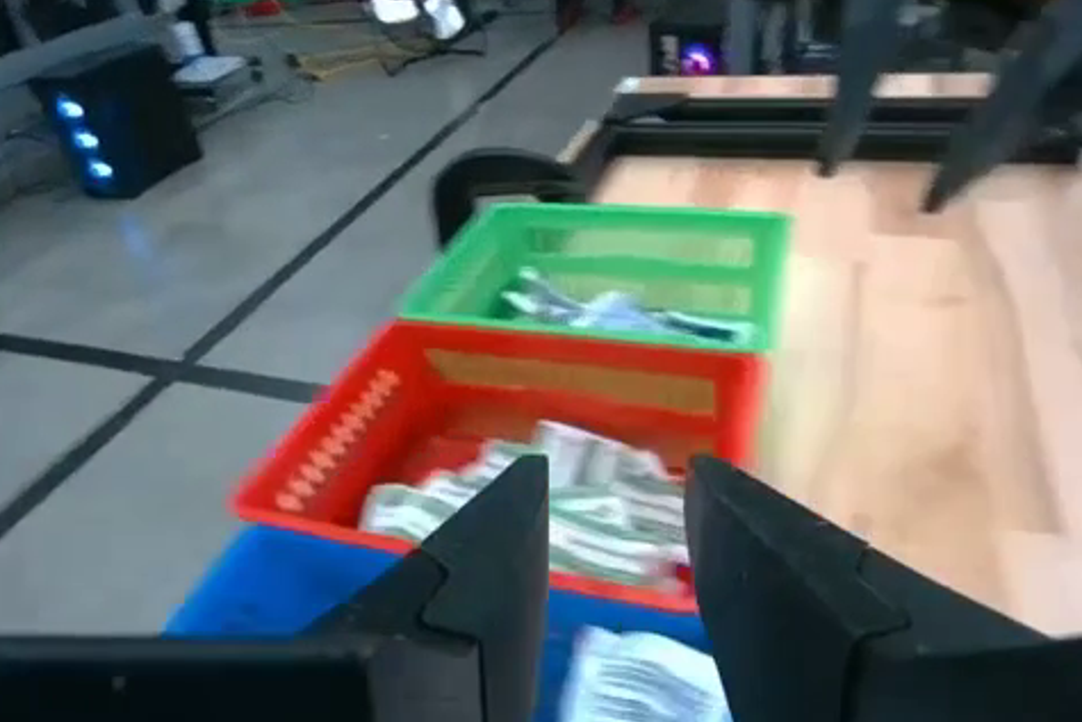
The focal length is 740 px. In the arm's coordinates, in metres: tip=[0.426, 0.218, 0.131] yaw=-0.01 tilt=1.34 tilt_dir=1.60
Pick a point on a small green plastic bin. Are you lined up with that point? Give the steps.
Small green plastic bin: pixel (607, 263)
Where the gripper would land if lowered vertically: below the image
Offset right in the image ≈ -0.001 m
Offset up in the image ≈ 0.266 m
Image right, in the arm's axes = (cos(yaw), sin(yaw)) = (cos(-0.01), sin(-0.01)) = (1.000, -0.010)
Image up, in the arm's axes = (-sin(yaw), cos(yaw)) = (0.010, 1.000)
Move = offset right × image right + offset up × image up = -0.001 × (1.000, -0.010) + 0.266 × (0.010, 1.000) = (0.002, 0.266) m
Target = tip + move = (0.426, 0.218) + (0.002, 0.266) = (0.428, 0.484) m
Distance to move = √(0.002² + 0.266²) = 0.266 m
Lined up (within 0.02 m)? 0.266 ≥ 0.02, so no
